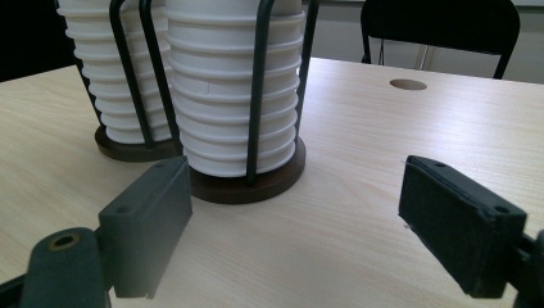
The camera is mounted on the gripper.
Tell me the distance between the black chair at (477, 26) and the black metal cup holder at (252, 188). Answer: about 859 mm
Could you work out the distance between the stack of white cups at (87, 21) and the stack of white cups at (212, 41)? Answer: about 104 mm
